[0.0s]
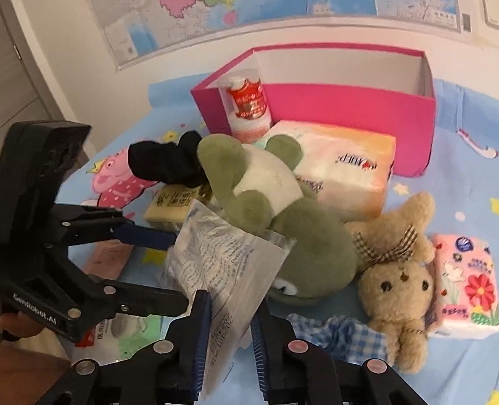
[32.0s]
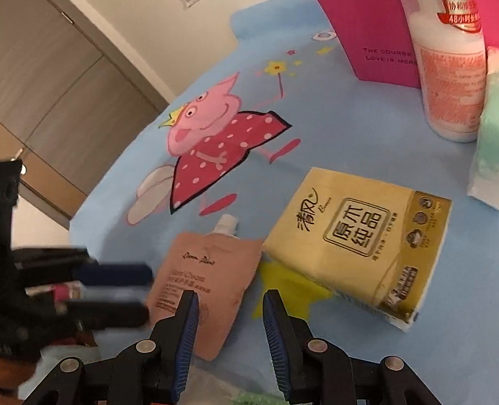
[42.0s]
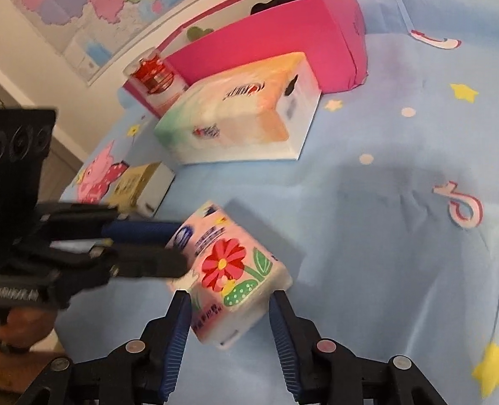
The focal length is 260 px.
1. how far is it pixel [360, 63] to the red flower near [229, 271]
around 212 millimeters
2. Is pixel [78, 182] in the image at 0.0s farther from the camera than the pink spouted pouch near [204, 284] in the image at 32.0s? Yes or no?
yes
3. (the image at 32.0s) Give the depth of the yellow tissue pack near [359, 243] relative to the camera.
around 93 millimeters
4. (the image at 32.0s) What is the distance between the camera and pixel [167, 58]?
around 958 millimeters
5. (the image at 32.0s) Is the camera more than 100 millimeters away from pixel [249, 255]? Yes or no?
yes
